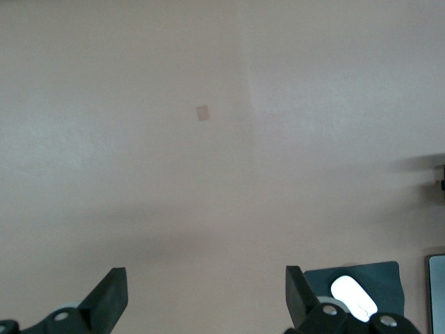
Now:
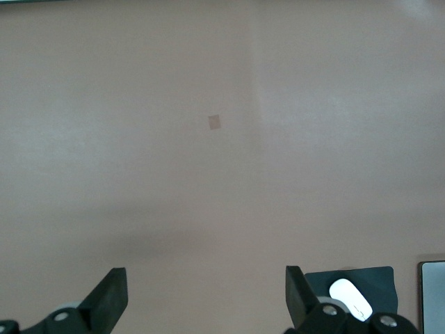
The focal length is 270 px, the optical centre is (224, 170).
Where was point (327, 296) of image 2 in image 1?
[328, 295]
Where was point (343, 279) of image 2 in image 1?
[346, 276]
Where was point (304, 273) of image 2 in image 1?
[305, 272]
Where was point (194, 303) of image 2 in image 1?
[187, 305]
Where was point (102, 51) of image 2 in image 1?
[80, 41]
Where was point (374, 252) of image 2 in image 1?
[377, 247]
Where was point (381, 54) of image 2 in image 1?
[379, 34]
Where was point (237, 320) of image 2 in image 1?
[234, 323]
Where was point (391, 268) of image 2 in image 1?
[396, 263]
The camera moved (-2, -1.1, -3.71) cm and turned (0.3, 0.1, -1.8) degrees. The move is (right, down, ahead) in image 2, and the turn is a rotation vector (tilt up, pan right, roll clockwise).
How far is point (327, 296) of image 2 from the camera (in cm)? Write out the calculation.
Same point in image 1: (328, 295)
Lens distortion: small
Without the rotation = (328, 295) rotated by (-0.3, -0.1, 1.8) degrees = (324, 300)
Parallax in y = 300 - 296 = 4 px, too small to triangulate
Estimated depth ≈ 59.9 cm
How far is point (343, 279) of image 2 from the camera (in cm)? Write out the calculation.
Same point in image 1: (346, 276)
Lens distortion: small
Without the rotation = (346, 276) rotated by (-0.3, -0.1, 1.8) degrees = (342, 281)
Parallax in y = 281 - 279 = 2 px, too small to triangulate
Estimated depth ≈ 59.1 cm
